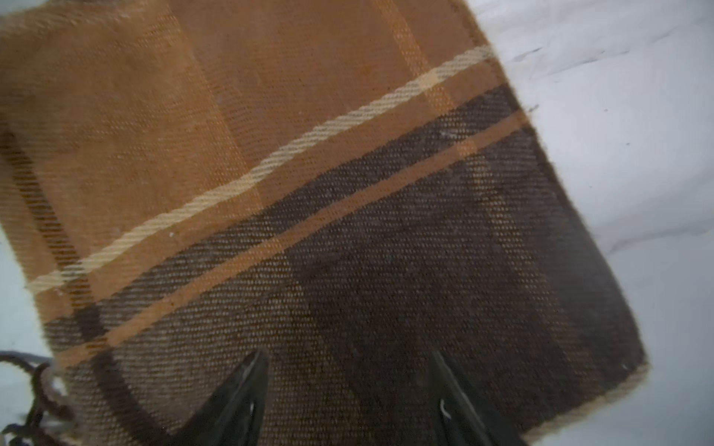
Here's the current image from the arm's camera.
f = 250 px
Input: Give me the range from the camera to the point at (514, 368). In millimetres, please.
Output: 104 millimetres.
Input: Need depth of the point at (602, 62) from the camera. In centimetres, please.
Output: Roughly 13.7 centimetres from the viewpoint.
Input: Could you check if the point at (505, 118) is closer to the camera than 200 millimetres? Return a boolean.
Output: True
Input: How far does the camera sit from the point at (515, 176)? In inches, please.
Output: I'd estimate 4.4 inches.
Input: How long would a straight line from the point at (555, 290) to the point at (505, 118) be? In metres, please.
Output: I get 0.074 metres.
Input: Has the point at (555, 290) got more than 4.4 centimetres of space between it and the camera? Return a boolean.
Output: True
